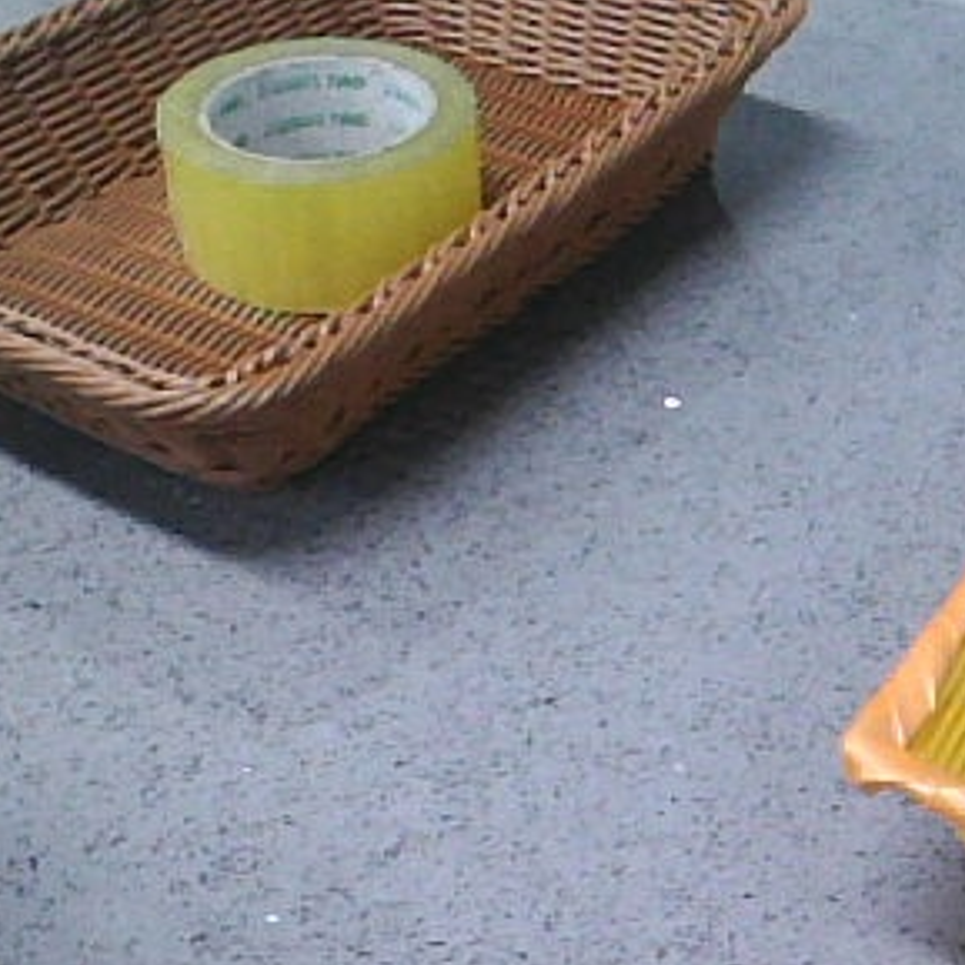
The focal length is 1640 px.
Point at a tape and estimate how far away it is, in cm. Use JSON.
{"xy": [318, 158], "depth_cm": 59.7}
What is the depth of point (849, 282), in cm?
61.5
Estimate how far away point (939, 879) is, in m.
0.416
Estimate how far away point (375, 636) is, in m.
0.481
